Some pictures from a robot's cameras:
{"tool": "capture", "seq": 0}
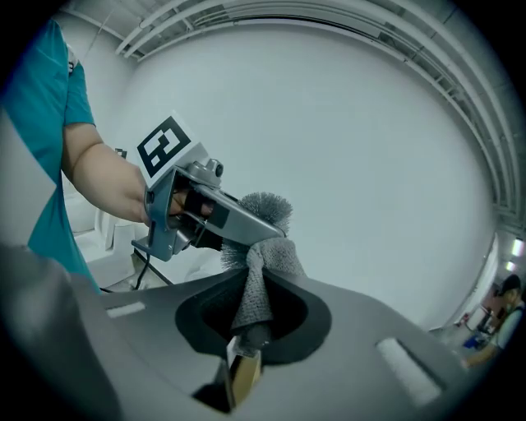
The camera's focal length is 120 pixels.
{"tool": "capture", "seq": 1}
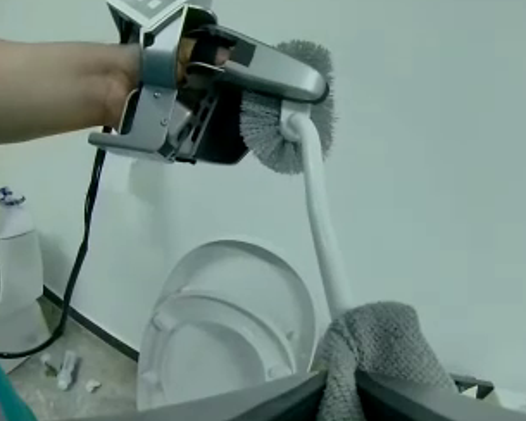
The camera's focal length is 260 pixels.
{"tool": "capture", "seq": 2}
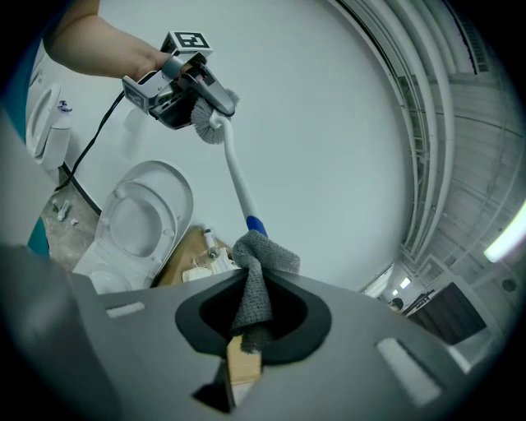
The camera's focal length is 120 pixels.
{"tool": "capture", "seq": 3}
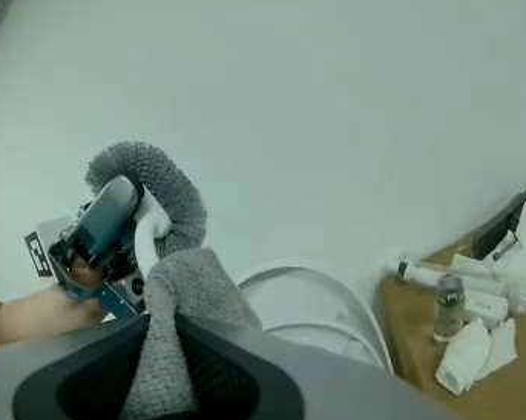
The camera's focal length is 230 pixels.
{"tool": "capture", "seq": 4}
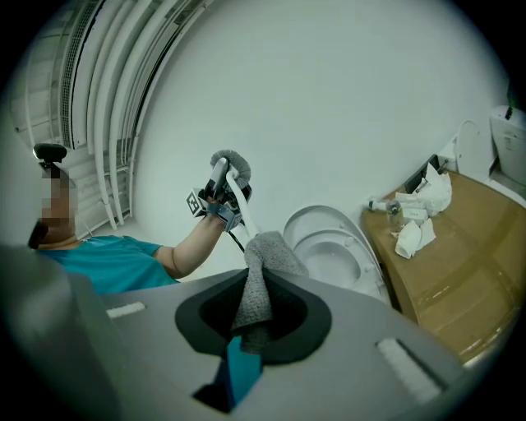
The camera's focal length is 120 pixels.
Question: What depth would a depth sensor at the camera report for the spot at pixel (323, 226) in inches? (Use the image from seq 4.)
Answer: About 20.4 in from the camera.

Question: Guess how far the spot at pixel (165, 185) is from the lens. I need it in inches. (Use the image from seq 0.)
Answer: The camera is 4.1 in from the spot at pixel (165, 185).

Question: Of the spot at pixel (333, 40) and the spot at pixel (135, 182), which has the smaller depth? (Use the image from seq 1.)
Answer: The spot at pixel (333, 40), it seems.

